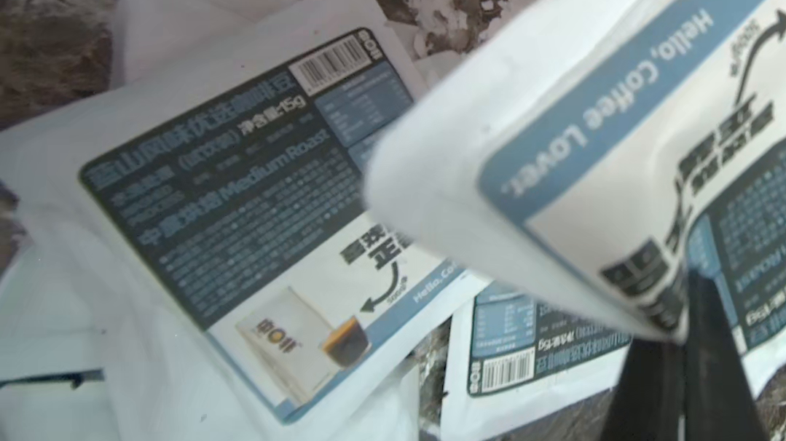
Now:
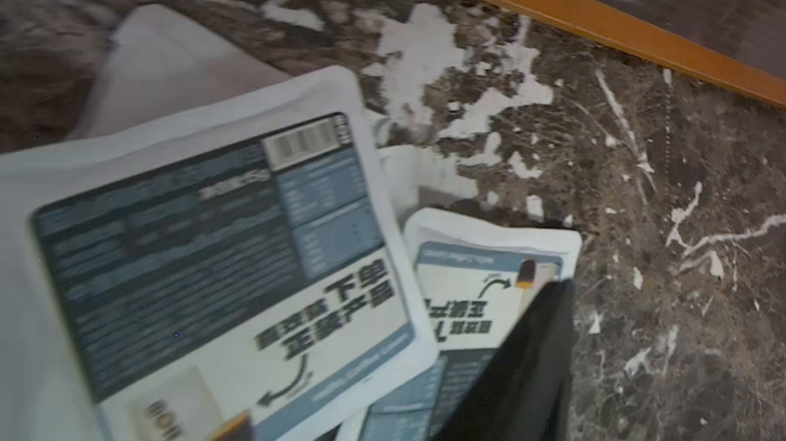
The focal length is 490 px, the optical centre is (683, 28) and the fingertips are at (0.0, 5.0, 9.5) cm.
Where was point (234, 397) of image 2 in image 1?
[337, 307]
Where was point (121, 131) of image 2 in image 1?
[139, 80]
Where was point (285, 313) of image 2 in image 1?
[363, 228]
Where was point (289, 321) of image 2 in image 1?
[370, 234]
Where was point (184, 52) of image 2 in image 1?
out of view
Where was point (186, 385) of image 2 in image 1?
[286, 303]
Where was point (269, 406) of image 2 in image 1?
[373, 311]
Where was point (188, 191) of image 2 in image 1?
[227, 127]
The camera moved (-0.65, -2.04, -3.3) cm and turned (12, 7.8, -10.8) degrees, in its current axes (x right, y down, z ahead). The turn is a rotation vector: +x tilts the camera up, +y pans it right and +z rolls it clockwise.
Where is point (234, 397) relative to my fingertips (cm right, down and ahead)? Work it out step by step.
In image 1: (337, 307)
Lens distortion: small
Corrected for the turn = (337, 307) rotated by (-12, -7.8, 10.8) degrees = (81, 413)
Disparity in x = 81 − 234 = -153 px
Pixels from centre = 81 − 683 = -602 px
Depth = (focal length × move right − pixels from centre × move ahead) ÷ disparity = (490 × (-0.65) − (-602) × (-3.3)) ÷ (-153) = (-318.5 − 1986.6) ÷ (-153) = -2305.1 ÷ (-153) = 15.1 cm
Right of the camera ≈ -13.9 cm
Down from the camera ≈ 10.7 cm
Offset = (right, down, depth) − fingertips = (-13.9, 10.7, 15.1) − (0.0, 5.0, 9.5) = (-13.9, 5.7, 5.6) cm
Between the fingers? no
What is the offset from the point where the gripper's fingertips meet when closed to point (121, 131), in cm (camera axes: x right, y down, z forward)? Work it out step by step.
In image 1: (139, 80)
Lens distortion: small
Corrected for the turn = (139, 80) rotated by (-12, -7.8, 10.8) degrees = (-66, 72)
Disparity in x = -66 − 121 = -187 px
Pixels from centre = -66 − 683 = -749 px
Depth = (focal length × move right − pixels from centre × move ahead) ÷ disparity = (490 × (-0.65) − (-749) × (-3.3)) ÷ (-187) = (-318.5 − 2471.7) ÷ (-187) = -2790.2 ÷ (-187) = 14.9 cm
Right of the camera ≈ -17.2 cm
Down from the camera ≈ 2.9 cm
Offset = (right, down, depth) − fingertips = (-17.2, 2.9, 14.9) − (0.0, 5.0, 9.5) = (-17.2, -2.1, 5.4) cm
Between the fingers? no
